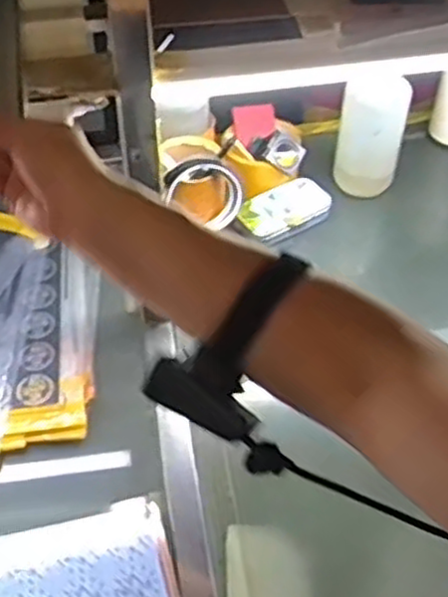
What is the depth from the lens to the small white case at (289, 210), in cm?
89.8
